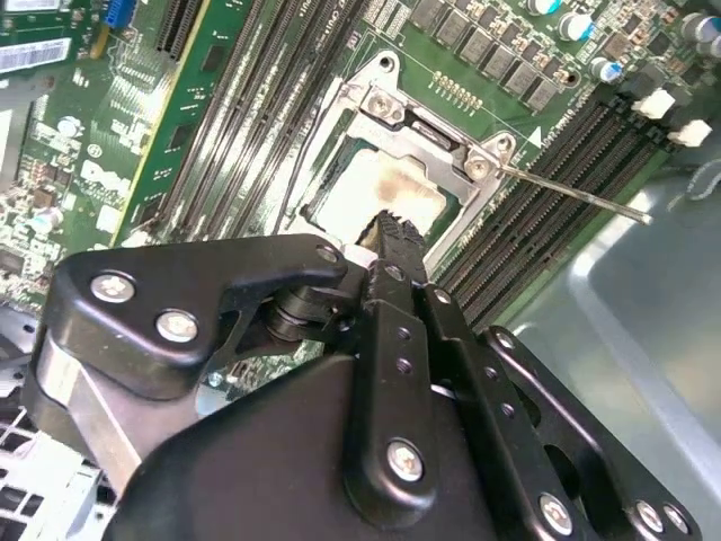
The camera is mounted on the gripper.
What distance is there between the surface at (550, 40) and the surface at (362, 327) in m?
0.130
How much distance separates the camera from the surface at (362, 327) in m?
0.096
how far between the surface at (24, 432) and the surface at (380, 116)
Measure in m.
0.249
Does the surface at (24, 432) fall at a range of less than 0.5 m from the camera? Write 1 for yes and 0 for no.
1
